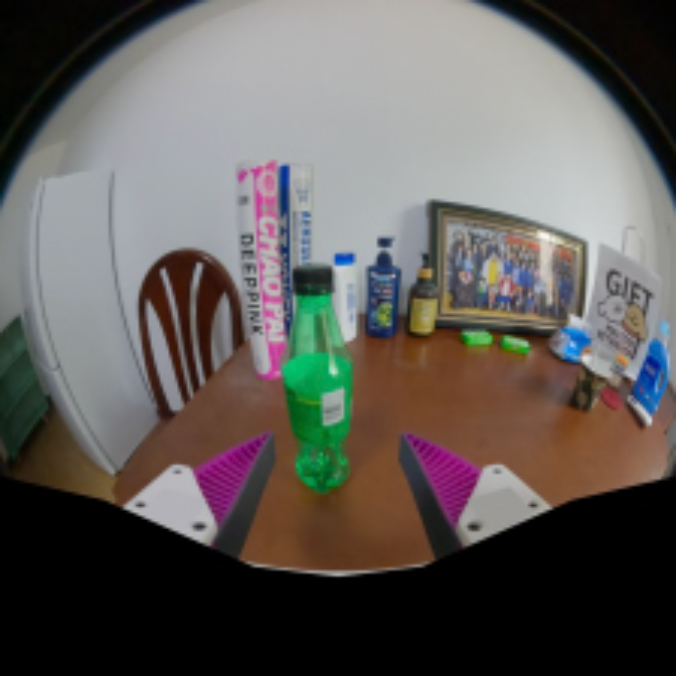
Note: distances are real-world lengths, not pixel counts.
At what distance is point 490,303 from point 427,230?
27.6 cm

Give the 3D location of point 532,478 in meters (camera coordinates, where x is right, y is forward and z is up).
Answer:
(0.271, 0.246, -0.197)

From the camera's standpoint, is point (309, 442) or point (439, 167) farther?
point (439, 167)

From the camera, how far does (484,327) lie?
2.217 feet

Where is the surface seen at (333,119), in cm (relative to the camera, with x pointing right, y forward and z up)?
(-1.4, 56.7, 63.2)

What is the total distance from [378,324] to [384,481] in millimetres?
402

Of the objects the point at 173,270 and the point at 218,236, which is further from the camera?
the point at 218,236

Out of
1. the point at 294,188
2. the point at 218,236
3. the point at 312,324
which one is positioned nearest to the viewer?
the point at 312,324

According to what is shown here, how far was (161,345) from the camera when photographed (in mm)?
934

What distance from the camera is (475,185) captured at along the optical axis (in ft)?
1.958

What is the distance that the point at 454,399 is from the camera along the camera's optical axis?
42.6 cm

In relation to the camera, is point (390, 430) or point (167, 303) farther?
point (167, 303)

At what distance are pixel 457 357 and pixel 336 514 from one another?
44.4 cm

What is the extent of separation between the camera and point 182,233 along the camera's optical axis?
30.14 inches

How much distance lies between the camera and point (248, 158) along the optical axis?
0.640 metres

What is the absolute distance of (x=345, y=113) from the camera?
21.80 inches

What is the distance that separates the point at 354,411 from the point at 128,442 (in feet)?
4.197

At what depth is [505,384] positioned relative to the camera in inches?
17.87

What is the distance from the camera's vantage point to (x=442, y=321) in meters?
0.685

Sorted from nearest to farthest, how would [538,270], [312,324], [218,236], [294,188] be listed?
[312,324]
[294,188]
[538,270]
[218,236]

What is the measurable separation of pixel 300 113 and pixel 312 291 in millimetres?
745

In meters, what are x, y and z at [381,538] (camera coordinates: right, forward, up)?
(0.046, 0.214, -0.212)

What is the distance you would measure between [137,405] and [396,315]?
131.1 cm
